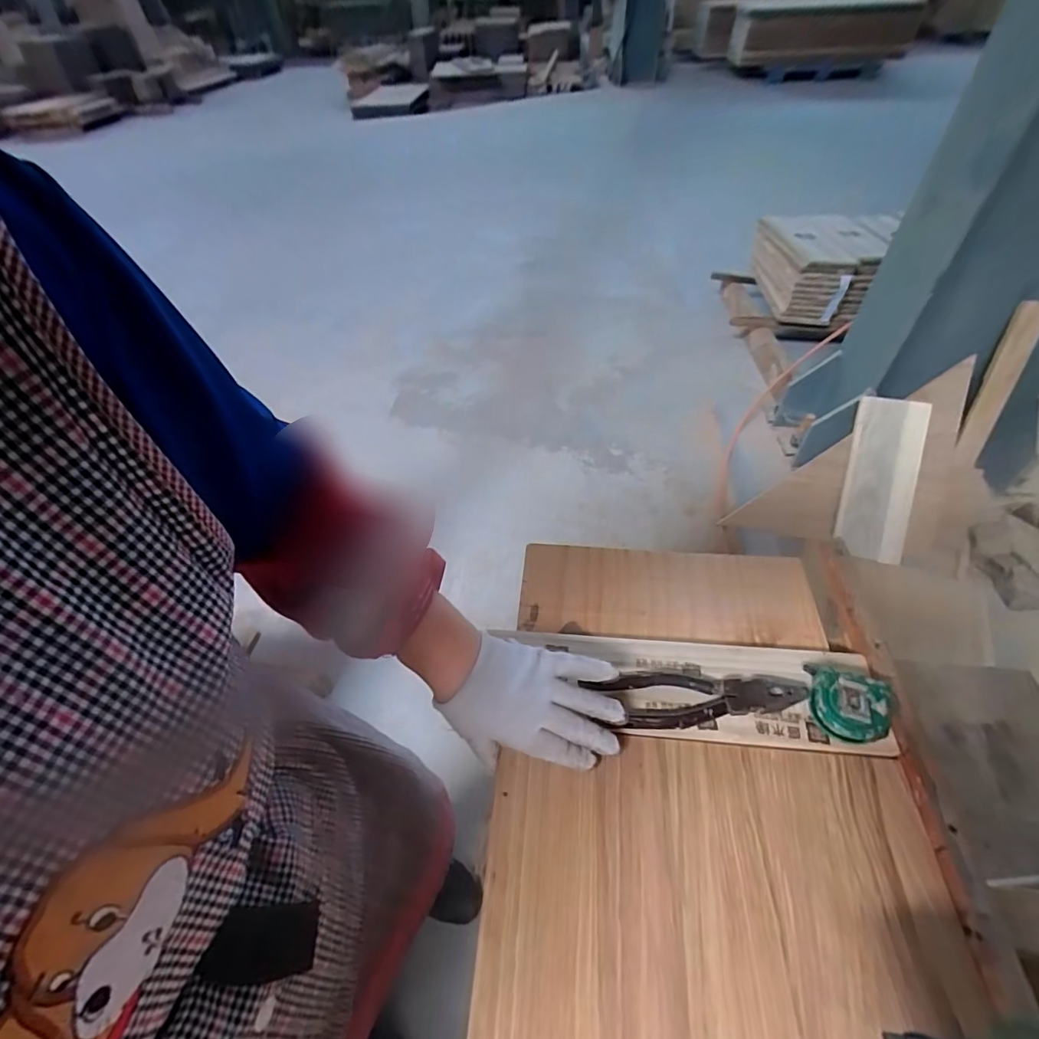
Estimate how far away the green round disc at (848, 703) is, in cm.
43.1
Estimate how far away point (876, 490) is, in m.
1.086
